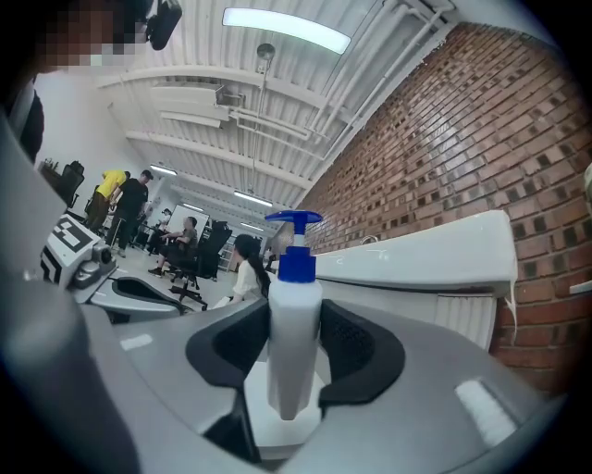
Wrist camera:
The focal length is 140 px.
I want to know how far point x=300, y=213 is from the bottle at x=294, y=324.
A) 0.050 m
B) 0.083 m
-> B)
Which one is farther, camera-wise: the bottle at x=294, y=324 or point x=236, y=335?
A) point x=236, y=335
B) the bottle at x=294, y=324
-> B)
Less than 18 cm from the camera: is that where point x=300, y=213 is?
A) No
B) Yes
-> B)
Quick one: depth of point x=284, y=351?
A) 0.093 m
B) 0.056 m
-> A)
